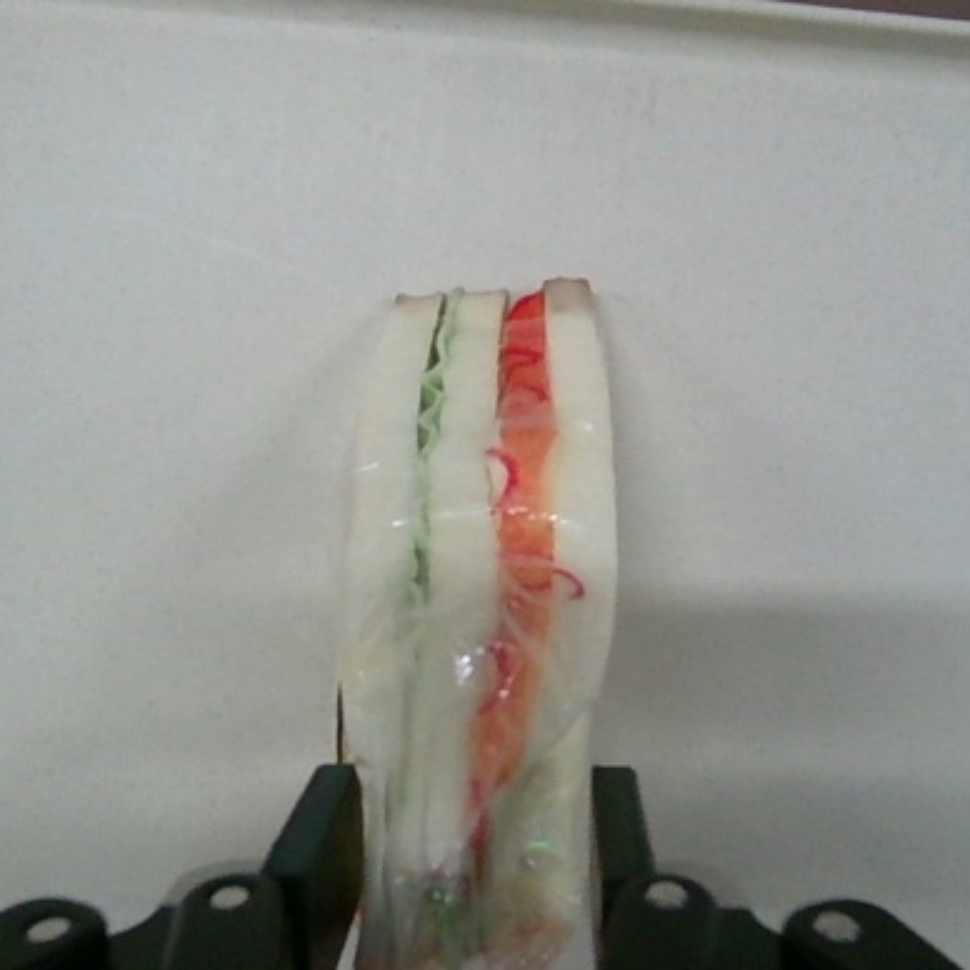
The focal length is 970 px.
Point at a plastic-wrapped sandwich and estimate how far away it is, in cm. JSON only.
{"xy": [483, 518], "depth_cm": 15.7}
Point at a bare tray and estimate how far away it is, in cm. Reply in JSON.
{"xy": [943, 266], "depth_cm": 23.7}
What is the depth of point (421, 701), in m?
0.149
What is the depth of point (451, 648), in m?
0.151
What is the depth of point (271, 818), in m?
0.234
